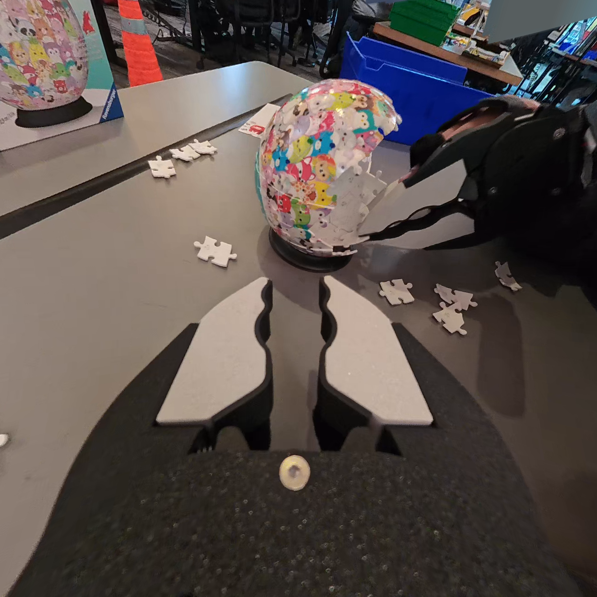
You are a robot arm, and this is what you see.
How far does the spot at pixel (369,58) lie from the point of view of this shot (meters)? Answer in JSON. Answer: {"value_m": 0.525}
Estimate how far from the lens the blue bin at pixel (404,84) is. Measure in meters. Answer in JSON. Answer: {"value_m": 0.404}
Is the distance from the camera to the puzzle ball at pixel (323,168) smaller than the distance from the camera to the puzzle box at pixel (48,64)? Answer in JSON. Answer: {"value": true}
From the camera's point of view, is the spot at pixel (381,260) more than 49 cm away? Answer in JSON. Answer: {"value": false}
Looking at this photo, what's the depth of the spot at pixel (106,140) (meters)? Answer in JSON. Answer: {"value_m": 0.298}
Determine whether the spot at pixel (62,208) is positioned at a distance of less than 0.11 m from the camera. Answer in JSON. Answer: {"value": false}
